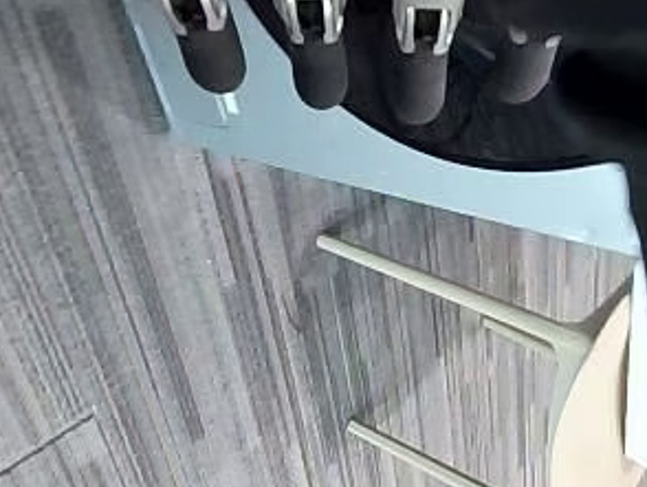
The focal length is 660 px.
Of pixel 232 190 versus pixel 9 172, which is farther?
pixel 232 190

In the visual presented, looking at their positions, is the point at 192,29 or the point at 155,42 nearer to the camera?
the point at 192,29

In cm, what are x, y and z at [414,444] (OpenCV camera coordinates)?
(16.7, 35.8, 120.3)

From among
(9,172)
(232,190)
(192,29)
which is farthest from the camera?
(232,190)

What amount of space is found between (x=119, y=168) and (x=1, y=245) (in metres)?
0.132

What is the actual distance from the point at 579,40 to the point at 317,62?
0.309ft

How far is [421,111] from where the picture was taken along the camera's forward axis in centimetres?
16.0

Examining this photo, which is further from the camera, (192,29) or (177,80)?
(177,80)

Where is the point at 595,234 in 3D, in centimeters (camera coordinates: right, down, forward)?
(18.6, -0.6, 43.7)

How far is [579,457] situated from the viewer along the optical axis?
0.755m

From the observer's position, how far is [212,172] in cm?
78.6

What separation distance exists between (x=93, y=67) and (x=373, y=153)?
0.302 m

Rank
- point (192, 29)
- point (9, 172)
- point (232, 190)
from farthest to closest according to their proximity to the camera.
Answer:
1. point (232, 190)
2. point (9, 172)
3. point (192, 29)

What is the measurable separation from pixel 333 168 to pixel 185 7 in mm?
471

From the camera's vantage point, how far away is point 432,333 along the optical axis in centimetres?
114.3

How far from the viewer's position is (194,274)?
0.813 meters

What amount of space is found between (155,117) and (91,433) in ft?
1.174

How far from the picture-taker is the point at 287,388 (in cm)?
94.8

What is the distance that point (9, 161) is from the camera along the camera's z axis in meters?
0.633

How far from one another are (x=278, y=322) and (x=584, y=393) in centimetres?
40.2

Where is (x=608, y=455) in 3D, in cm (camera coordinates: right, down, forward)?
(35.8, 26.3, 81.4)

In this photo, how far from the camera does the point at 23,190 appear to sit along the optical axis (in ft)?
2.131

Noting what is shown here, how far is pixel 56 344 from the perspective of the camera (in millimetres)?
723
